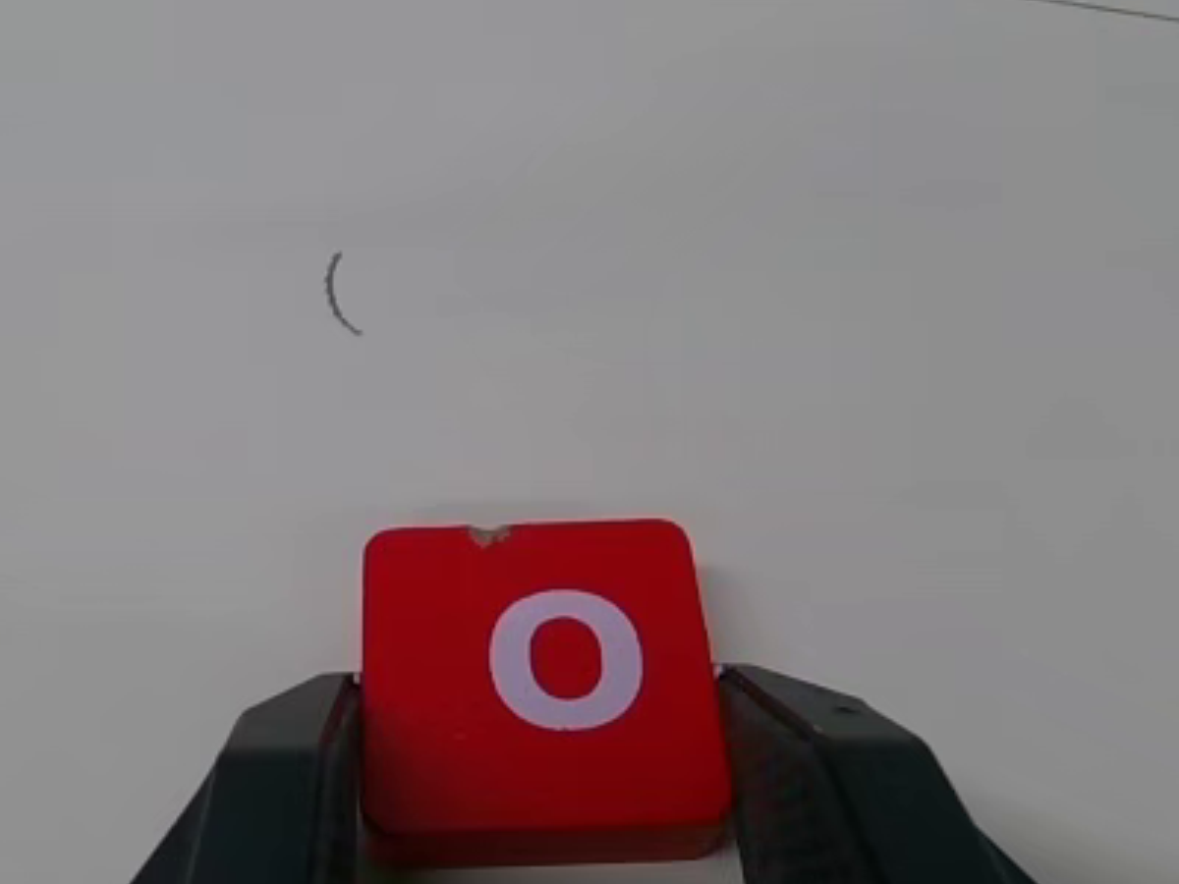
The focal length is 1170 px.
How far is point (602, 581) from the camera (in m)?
0.102
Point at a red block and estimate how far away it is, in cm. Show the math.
Pixel: (543, 726)
Edges: (363, 699), (714, 688)
Size in the image = sqrt((714 - 363)^2 + (699 - 688)^2) = 351 px
Real size ≈ 3.0 cm
Depth = focal length * real size / size in the image = 1170 * 3.0 / 351 = 10.0 cm
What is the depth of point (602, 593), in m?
0.102
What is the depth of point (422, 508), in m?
0.134
